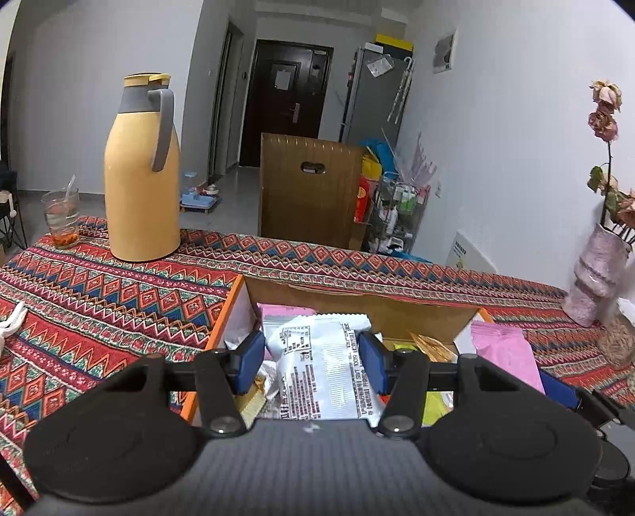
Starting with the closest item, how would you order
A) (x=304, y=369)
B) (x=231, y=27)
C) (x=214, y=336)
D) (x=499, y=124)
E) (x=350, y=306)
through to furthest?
(x=304, y=369)
(x=214, y=336)
(x=350, y=306)
(x=499, y=124)
(x=231, y=27)

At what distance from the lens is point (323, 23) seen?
131.27 inches

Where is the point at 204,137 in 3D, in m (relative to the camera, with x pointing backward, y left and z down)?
(-2.864, 1.180, -1.386)

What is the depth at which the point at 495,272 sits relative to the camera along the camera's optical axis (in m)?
1.093

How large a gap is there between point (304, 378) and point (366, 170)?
8.455 ft

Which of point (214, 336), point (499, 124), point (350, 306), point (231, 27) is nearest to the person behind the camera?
point (214, 336)

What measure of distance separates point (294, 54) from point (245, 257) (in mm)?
4455

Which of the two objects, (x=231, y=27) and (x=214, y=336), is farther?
(x=231, y=27)

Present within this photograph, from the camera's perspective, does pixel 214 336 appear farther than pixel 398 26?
No

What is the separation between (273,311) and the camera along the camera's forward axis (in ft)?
1.073

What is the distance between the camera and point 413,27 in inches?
89.54

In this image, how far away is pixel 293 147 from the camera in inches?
39.85

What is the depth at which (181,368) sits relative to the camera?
95 millimetres

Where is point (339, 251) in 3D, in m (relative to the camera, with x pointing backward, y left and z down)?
(-0.578, -0.051, -0.026)

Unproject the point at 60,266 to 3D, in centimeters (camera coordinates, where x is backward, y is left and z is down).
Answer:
(-37.5, 43.9, 0.2)

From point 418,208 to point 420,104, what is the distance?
0.996 metres

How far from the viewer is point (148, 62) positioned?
1855 mm

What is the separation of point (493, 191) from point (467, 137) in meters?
0.451

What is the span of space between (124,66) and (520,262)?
3227 millimetres

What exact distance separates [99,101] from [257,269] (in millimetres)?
2908

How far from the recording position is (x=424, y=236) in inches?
74.83

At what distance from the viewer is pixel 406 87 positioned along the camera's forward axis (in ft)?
7.936
